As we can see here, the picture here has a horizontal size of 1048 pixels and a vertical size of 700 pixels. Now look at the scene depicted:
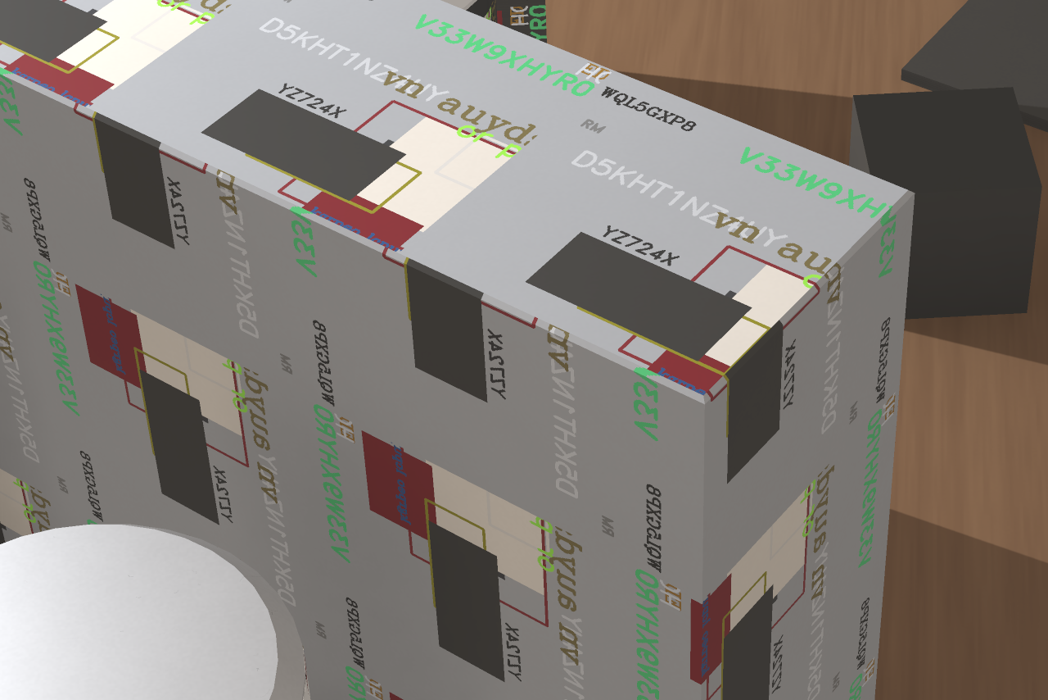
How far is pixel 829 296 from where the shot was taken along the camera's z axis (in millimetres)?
423

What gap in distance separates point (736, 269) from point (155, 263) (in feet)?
0.368

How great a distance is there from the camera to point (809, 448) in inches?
17.35

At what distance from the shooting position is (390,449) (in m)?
0.460

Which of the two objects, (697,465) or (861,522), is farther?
(861,522)

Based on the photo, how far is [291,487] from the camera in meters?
0.488

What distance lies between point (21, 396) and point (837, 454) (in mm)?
174

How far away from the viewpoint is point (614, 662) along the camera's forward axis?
1.491 feet

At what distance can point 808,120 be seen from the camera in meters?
0.707

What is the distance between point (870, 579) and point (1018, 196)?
0.529 feet

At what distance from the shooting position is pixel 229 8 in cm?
48.0

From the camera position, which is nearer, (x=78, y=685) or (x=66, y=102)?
(x=78, y=685)

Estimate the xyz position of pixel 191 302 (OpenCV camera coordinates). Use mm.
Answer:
(-59, -8, 473)

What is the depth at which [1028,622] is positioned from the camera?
57.2 cm

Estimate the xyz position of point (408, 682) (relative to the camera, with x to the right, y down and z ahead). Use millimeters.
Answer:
(-22, 63, 502)

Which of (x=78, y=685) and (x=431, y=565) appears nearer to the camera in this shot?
(x=78, y=685)

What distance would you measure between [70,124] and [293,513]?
0.275ft

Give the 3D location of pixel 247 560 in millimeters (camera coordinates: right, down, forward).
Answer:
(-53, 41, 514)

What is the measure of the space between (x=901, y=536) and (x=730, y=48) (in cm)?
19.0

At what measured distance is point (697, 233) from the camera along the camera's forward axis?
16.86 inches

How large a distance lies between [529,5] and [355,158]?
0.236 m
